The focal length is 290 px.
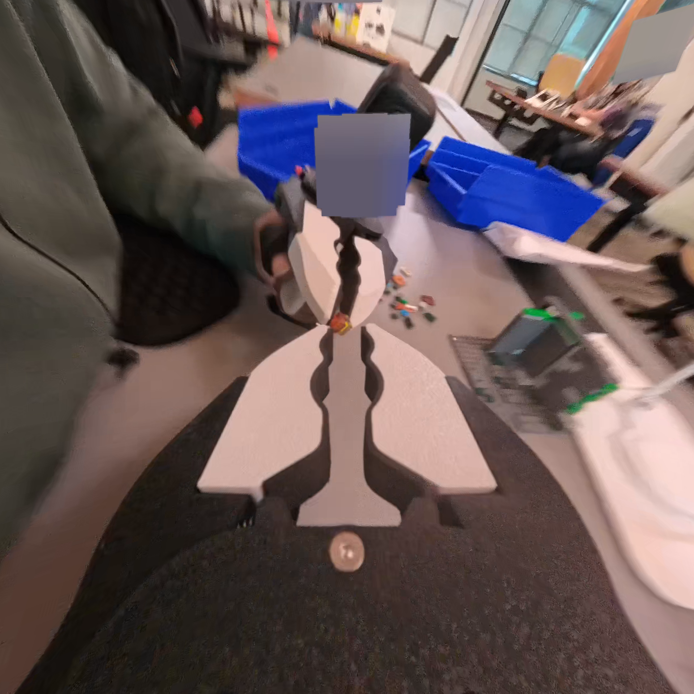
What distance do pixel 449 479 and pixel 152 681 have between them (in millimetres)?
56

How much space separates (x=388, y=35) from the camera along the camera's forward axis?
2182 millimetres

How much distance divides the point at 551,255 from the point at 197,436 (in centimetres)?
53.3

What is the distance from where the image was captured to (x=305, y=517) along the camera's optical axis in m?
0.201

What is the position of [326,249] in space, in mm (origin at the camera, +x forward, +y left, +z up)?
(167, 12, 56)

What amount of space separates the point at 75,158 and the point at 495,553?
303mm

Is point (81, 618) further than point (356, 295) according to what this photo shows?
No

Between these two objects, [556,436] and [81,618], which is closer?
[81,618]

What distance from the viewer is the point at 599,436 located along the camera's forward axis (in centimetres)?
30.8

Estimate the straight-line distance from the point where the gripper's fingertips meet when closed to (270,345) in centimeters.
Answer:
16.2

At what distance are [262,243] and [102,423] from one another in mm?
171

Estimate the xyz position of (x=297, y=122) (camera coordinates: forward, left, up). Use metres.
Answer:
(0.494, 0.084, 0.381)

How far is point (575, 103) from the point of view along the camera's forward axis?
2.534 m

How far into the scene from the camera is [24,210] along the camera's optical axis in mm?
161

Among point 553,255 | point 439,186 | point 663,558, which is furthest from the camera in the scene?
point 439,186

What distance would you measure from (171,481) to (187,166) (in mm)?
327

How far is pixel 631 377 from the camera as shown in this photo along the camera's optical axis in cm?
39.0

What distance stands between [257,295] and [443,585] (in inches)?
12.49

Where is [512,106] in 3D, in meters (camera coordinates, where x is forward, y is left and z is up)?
(2.848, -1.614, 2.356)

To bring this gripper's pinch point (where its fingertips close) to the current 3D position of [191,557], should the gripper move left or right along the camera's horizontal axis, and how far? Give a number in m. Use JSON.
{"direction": "left", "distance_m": 0.026}

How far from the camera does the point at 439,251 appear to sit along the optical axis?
50.2cm

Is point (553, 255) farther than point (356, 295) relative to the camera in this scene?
Yes

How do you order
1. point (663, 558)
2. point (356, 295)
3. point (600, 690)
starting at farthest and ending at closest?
point (663, 558) > point (356, 295) > point (600, 690)

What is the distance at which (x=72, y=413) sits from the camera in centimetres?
18.9

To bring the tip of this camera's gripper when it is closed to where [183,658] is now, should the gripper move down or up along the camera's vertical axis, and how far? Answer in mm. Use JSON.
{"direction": "down", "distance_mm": 50}

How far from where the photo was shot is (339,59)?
4.039 feet

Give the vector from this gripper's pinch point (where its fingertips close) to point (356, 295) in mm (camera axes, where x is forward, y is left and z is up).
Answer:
(13, -5, 19)
